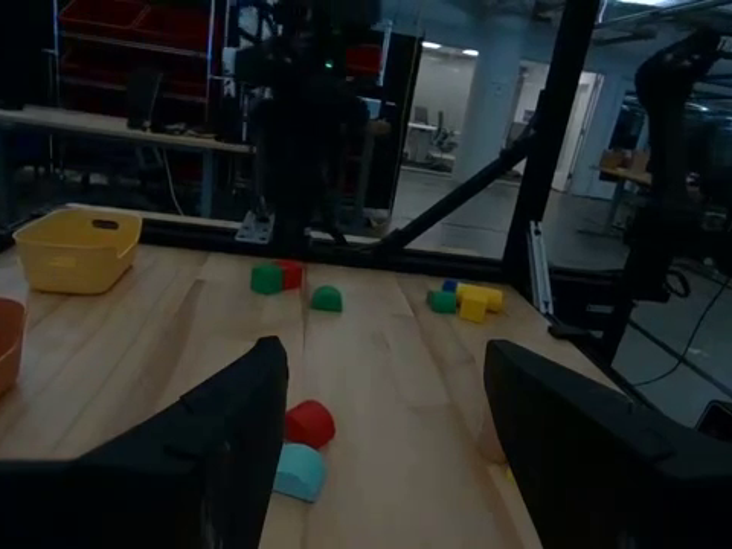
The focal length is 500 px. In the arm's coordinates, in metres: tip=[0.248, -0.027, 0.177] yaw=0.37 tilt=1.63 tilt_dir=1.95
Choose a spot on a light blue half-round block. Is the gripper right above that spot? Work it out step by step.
Light blue half-round block: pixel (301, 475)
Spot straight below the gripper: below the picture
Error right in the picture ~ -0.020 m
Error up in the picture ~ 0.165 m
Picture right, in the arm's axes = (cos(yaw), sin(yaw)) = (cos(0.37), sin(0.37)) = (0.932, 0.362)
Picture up, in the arm's axes = (-sin(yaw), cos(yaw)) = (-0.362, 0.932)
Move = error right * picture right + error up * picture up = -0.020 * (0.932, 0.362) + 0.165 * (-0.362, 0.932) = (-0.078, 0.147) m
Goal = tip + move = (0.248, -0.027) + (-0.078, 0.147) = (0.170, 0.120) m
Distance to move = sqrt((-0.078)**2 + 0.147**2) = 0.166 m
Lined up (within 0.02 m)? 0.166 >= 0.02, so no
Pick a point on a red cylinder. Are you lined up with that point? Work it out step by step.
Red cylinder: pixel (310, 427)
Spot straight below the gripper: below the picture
Error right in the picture ~ -0.018 m
Error up in the picture ~ 0.215 m
Picture right, in the arm's axes = (cos(yaw), sin(yaw)) = (cos(0.37), sin(0.37)) = (0.932, 0.362)
Picture up, in the arm's axes = (-sin(yaw), cos(yaw)) = (-0.362, 0.932)
Move = error right * picture right + error up * picture up = -0.018 * (0.932, 0.362) + 0.215 * (-0.362, 0.932) = (-0.095, 0.194) m
Goal = tip + move = (0.248, -0.027) + (-0.095, 0.194) = (0.153, 0.167) m
Distance to move = sqrt((-0.095)**2 + 0.194**2) = 0.216 m
Lined up (within 0.02 m)? 0.216 >= 0.02, so no
